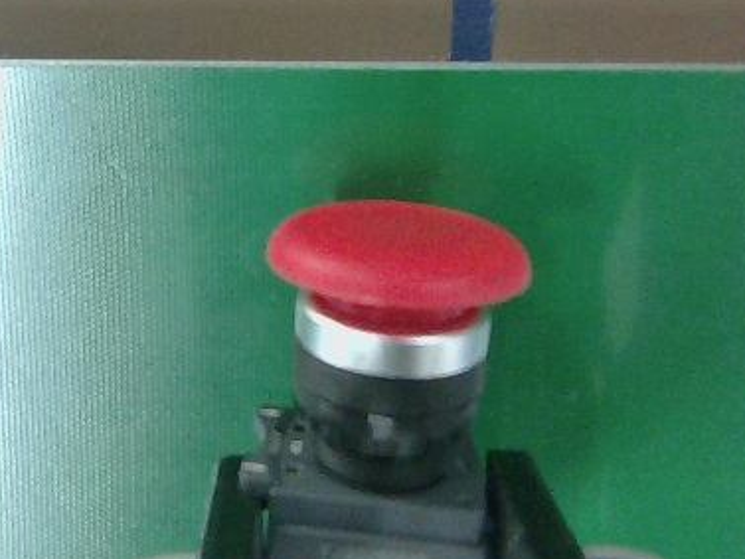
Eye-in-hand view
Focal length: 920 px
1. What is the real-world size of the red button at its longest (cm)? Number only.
4.2
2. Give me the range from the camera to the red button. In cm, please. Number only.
14.0
